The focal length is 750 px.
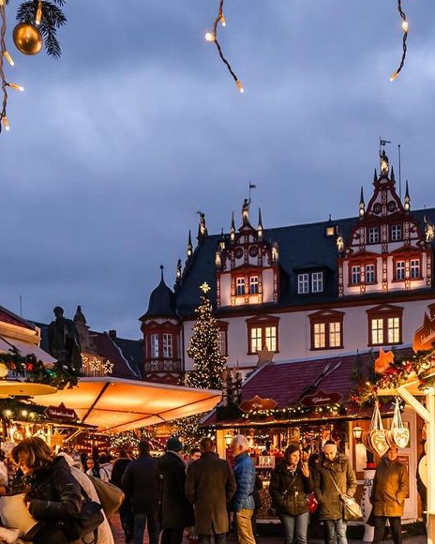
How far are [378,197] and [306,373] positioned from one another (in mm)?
16016

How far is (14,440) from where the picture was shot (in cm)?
1598

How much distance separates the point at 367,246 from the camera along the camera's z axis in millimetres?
37338

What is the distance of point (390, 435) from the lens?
47.7ft

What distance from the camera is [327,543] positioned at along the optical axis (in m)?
11.0

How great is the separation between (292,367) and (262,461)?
5785mm

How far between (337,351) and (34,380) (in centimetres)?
3005

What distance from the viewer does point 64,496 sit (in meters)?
5.80

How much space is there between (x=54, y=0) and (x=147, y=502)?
10.1 metres

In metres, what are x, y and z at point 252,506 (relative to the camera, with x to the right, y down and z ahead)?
(0.52, 3.43, 10.67)

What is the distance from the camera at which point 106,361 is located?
42.5m

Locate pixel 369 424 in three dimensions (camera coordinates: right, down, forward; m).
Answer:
(3.80, 3.82, 18.08)

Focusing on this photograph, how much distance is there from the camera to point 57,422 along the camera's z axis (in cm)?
1053

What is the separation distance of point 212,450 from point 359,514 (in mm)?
2845

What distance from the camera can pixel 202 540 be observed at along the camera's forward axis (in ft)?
34.5

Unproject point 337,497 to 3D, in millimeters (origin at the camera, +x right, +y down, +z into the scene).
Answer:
(1809, 3403, 10868)

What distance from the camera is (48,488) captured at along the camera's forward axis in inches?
233

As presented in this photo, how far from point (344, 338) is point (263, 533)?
66.4 ft
